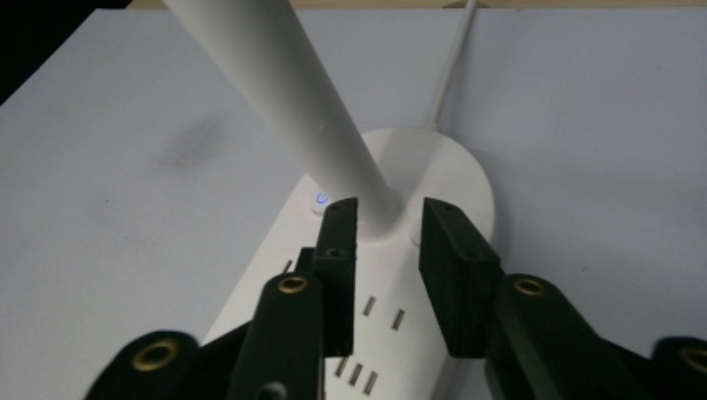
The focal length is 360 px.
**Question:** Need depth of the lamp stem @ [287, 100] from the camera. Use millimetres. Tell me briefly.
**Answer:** Looks like 88 mm.

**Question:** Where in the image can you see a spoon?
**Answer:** I don't see the spoon anywhere in the frame.

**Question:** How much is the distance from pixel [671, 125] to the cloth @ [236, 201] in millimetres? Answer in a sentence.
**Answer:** I can't spot any cloth.

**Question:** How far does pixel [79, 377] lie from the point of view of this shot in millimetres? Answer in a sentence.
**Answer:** I'd say 213 mm.

